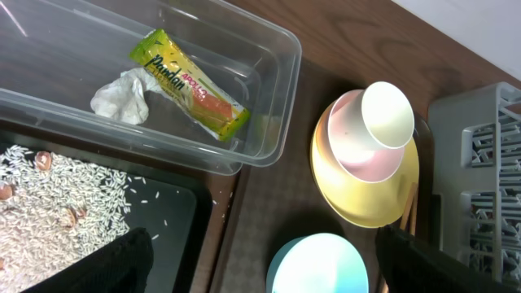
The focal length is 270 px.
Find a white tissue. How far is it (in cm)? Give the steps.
Pixel: (118, 102)
Edge pixels: (111, 83), (147, 114)
Size in pixels = √((147 - 111)² + (114 - 83)²) = 48 px
Real size ≈ 4.4 cm
Depth = focal length × real size / size in pixels = 270 × 4.4 / 48 = 24.8 cm
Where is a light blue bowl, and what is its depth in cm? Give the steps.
Pixel: (317, 265)
Edge pixels: (271, 263), (363, 263)
Size in pixels = 363 - 271 = 92 px
Real size ≈ 11.0 cm
Depth = focal length × real size / size in pixels = 270 × 11.0 / 92 = 32.3 cm
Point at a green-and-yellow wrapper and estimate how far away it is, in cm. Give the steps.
Pixel: (208, 105)
Edge pixels: (142, 40), (236, 130)
Size in pixels = √((236 - 142)² + (130 - 40)²) = 130 px
Real size ≈ 13.2 cm
Depth = focal length × real size / size in pixels = 270 × 13.2 / 130 = 27.4 cm
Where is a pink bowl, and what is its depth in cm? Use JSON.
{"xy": [371, 166], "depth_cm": 34.3}
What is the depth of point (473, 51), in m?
0.531
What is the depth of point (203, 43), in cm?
30.4
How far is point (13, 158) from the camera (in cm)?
24.0
